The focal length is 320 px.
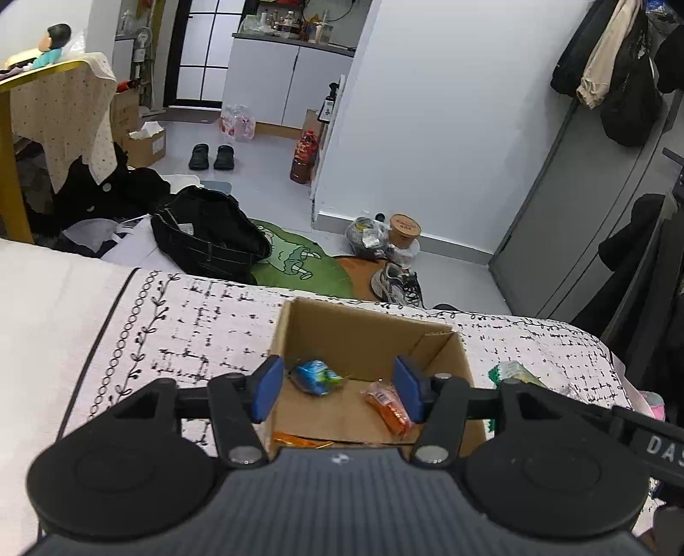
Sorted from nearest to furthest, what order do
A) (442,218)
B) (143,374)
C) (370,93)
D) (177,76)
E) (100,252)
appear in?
(143,374), (100,252), (370,93), (442,218), (177,76)

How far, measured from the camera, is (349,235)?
4.062 ft

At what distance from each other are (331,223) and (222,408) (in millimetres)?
1297

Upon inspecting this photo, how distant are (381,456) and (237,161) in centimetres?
188.1

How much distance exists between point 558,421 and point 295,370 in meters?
0.238

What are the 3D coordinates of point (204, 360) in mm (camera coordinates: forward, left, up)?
(285, 132, -73)

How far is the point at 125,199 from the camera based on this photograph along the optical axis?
0.990 meters

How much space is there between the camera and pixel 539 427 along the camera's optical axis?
60mm

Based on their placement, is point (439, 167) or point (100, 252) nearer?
point (100, 252)

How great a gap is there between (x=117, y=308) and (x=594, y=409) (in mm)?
396

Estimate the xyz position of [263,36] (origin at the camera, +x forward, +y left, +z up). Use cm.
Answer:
(163.8, 52.1, 170.6)

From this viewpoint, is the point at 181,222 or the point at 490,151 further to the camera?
the point at 490,151

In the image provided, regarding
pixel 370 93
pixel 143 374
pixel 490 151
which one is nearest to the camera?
pixel 143 374

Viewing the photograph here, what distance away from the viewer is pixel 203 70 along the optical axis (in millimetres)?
2125

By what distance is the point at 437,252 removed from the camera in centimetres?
145.9

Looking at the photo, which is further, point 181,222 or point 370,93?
point 370,93

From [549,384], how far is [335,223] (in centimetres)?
110.6

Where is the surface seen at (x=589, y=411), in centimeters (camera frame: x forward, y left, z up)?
(6.6, -7.2, -3.6)

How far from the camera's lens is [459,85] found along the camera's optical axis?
3.138 feet

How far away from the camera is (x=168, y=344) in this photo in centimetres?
28.7

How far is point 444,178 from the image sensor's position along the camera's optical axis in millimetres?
1230

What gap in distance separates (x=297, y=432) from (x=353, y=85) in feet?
3.674

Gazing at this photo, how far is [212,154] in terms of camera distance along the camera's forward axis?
167.1cm
